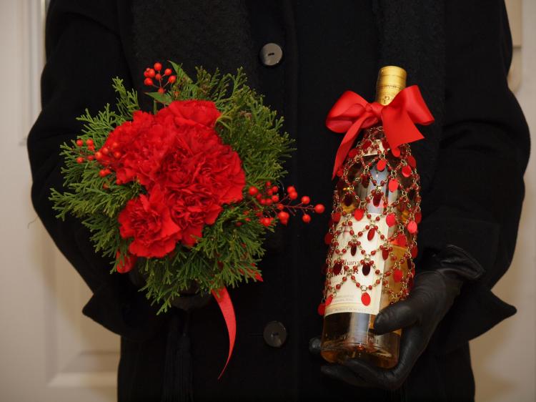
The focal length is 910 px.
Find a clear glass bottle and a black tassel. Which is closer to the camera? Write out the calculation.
Clear glass bottle: at (371, 242), depth ~ 90.5 cm
Black tassel: at (178, 362), depth ~ 103.2 cm
Comparison: 90.5 < 103.2
Closer: clear glass bottle
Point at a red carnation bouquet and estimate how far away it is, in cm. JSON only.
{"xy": [181, 183], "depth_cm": 83.7}
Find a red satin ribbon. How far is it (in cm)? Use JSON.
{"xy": [374, 114], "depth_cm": 95.3}
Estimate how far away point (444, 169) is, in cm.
104.6
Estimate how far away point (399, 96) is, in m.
0.932
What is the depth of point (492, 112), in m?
1.040
